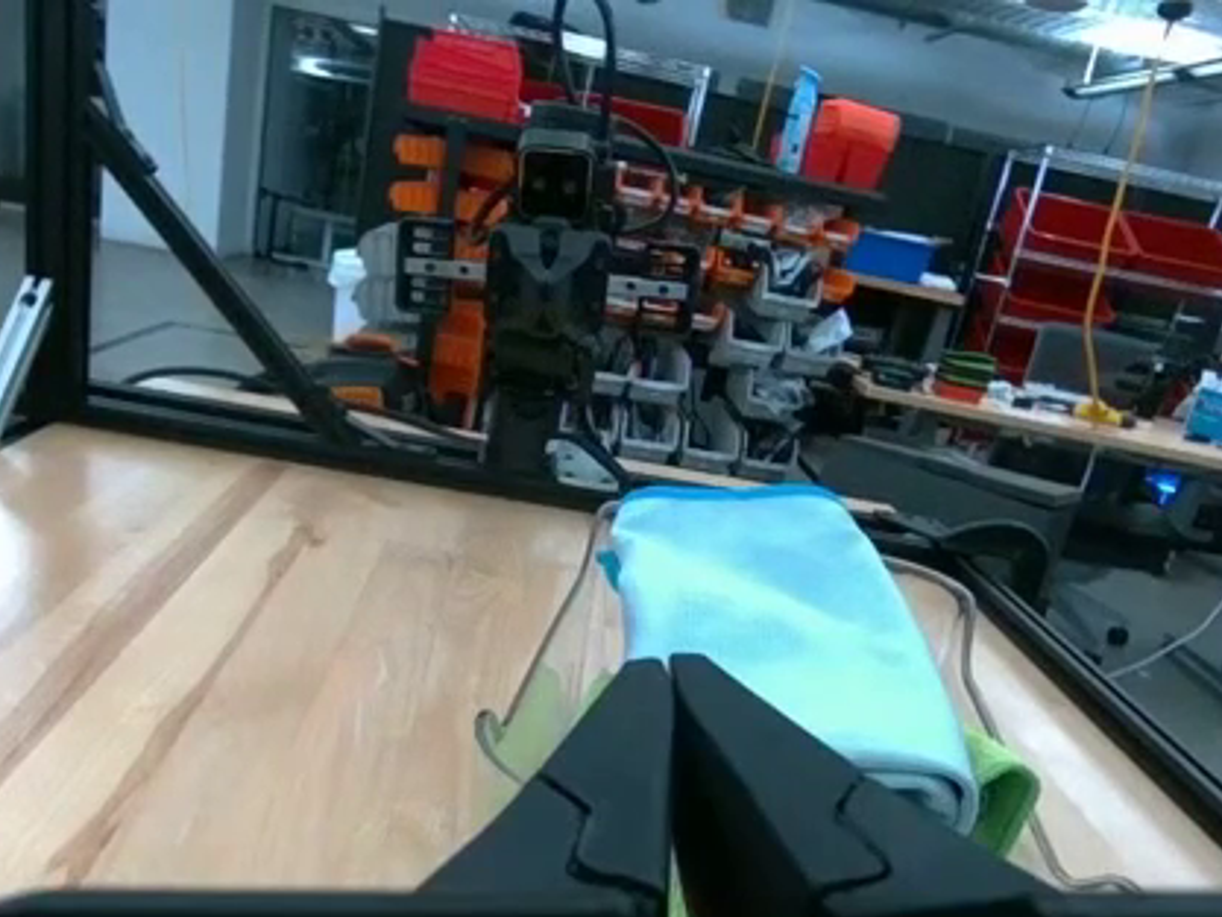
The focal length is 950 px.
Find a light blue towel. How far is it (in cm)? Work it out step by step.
Pixel: (745, 569)
Endpoints: (616, 514), (944, 689)
Apparent span = sqrt((944 - 616)**2 + (689 - 514)**2) = 372 px
True span ~ 14.3 cm
Depth = focal length * true span / apparent span = 950 * 14.3 / 372 = 36.5 cm
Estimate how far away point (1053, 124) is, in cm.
489.2
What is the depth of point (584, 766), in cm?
7.6
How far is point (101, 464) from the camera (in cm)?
65.7
